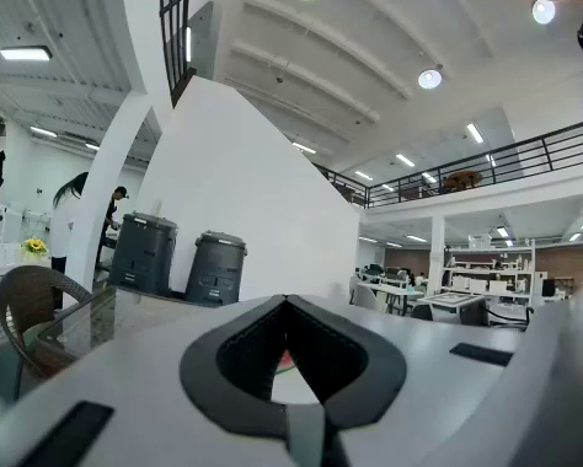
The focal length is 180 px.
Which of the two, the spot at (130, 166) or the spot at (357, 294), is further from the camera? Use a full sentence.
Of the spot at (130, 166) and the spot at (357, 294), the one sitting further away is the spot at (130, 166).

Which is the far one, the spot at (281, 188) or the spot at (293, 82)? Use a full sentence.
When the spot at (281, 188) and the spot at (293, 82) are compared by camera distance, the farther is the spot at (293, 82).

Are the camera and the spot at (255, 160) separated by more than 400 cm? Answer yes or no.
No

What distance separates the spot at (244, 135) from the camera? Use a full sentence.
The range from the camera to the spot at (244, 135) is 267 cm.

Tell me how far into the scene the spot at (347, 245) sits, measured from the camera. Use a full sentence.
The distance between the camera and the spot at (347, 245) comes out to 361 cm.

